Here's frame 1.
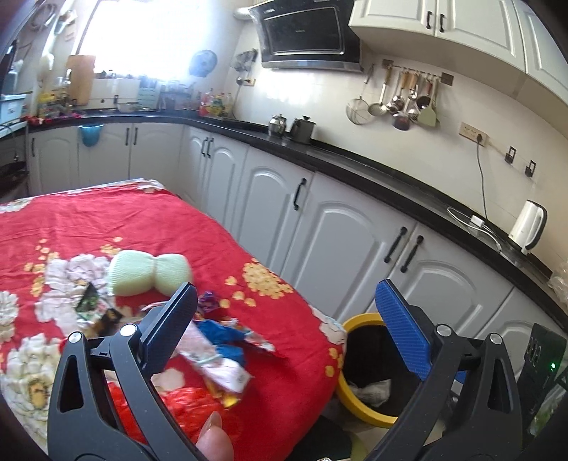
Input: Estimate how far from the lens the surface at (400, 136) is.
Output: 98.8 cm.
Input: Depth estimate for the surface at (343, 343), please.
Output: 29.7 cm.
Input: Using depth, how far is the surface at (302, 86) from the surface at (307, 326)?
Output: 154.0 cm.
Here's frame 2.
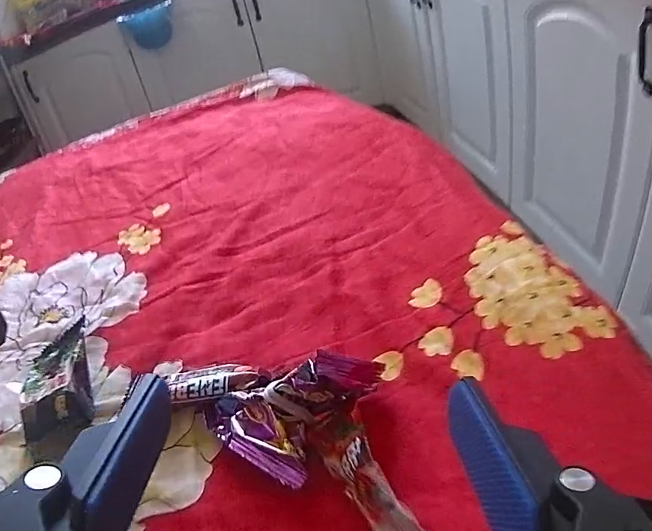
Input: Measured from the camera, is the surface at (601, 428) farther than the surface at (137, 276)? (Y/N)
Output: N.
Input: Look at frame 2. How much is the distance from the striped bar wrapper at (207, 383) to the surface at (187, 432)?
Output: 2.7 cm.
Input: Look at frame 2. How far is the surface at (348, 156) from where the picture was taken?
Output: 37.2 cm.
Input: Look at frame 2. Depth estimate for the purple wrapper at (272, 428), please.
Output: 18.9 cm.
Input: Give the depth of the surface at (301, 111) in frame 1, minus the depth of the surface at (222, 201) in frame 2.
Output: 101.4 cm.
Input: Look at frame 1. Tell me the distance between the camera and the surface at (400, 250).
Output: 58.8 cm.
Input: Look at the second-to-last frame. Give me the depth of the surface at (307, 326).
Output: 29.7 cm.
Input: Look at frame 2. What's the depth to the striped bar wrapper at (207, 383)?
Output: 20.8 cm.
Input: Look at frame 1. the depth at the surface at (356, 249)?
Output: 69.2 cm.
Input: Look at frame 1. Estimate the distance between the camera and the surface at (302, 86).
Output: 132.6 cm.
